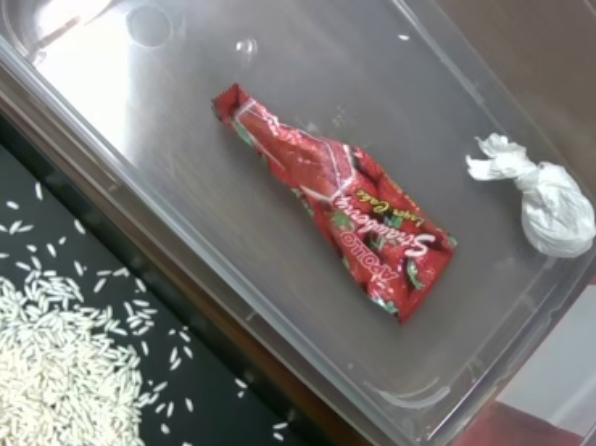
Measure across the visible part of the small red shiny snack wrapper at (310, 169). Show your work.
Physical span ≈ 13.4 cm
Endpoints: (228, 89), (431, 288)
Span in the image = √((431 − 228)² + (288 − 89)²) = 284 px
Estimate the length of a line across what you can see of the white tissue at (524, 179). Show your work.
Physical span ≈ 7.8 cm
Endpoints: (488, 138), (585, 250)
Span in the image = √((585 − 488)² + (250 − 138)²) = 148 px
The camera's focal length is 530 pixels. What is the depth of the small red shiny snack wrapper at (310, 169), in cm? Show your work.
Distance from the camera = focal length × physical span / span in the image = 530 × 13.4 / 284 = 25.0 cm
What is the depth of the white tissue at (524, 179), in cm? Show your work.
Distance from the camera = focal length × physical span / span in the image = 530 × 7.8 / 148 = 27.9 cm
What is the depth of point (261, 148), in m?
0.236
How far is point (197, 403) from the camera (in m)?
0.241
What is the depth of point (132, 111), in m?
0.238
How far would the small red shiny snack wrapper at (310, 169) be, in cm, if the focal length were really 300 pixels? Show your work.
Distance from the camera = focal length × physical span / span in the image = 300 × 13.4 / 284 = 14.2 cm
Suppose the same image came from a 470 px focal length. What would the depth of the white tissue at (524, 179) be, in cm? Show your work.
Distance from the camera = focal length × physical span / span in the image = 470 × 7.8 / 148 = 24.8 cm
